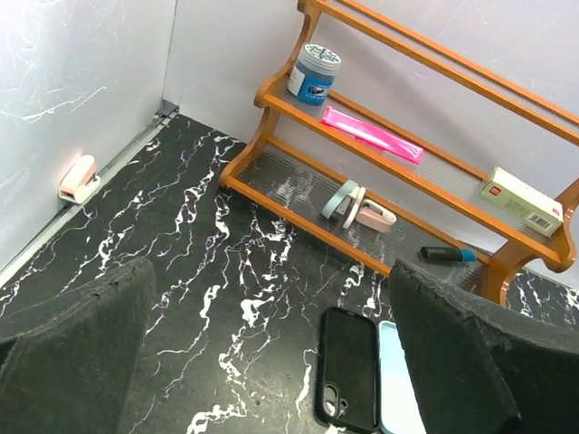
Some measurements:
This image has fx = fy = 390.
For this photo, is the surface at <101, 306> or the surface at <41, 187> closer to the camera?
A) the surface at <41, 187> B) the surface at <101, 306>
B) the surface at <101, 306>
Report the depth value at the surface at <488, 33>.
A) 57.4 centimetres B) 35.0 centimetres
A) 57.4 centimetres
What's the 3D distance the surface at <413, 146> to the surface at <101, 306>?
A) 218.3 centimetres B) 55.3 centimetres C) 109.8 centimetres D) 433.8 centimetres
B) 55.3 centimetres
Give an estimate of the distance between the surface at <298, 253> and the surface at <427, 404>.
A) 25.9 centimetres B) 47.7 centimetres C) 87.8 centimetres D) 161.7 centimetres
B) 47.7 centimetres
